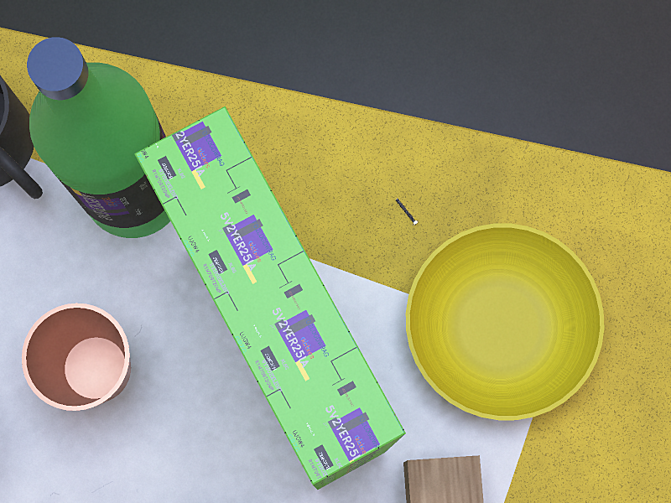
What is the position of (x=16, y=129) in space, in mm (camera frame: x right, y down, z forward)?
(-226, -86, 994)

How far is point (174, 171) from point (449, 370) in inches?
13.20

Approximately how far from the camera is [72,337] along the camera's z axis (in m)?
1.00

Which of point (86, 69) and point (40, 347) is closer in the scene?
point (86, 69)

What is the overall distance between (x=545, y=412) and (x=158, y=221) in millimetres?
307

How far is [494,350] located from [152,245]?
26.3 cm

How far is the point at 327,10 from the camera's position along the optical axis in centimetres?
204.6

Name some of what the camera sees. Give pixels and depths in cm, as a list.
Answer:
- cup (76, 357): 102.0 cm
- box (271, 298): 73.8 cm

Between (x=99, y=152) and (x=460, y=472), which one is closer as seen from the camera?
(x=99, y=152)

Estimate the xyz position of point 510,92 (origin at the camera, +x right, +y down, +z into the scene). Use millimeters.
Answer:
(252, -229, 2025)

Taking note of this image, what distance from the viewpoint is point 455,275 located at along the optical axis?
102.4 cm

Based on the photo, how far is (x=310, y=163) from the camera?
1.05 m

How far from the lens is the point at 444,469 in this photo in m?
0.96

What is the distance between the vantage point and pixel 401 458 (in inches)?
39.82

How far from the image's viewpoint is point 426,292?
1.01 meters

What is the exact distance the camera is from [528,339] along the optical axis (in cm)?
102.3

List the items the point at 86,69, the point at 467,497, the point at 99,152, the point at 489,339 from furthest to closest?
the point at 489,339
the point at 467,497
the point at 99,152
the point at 86,69
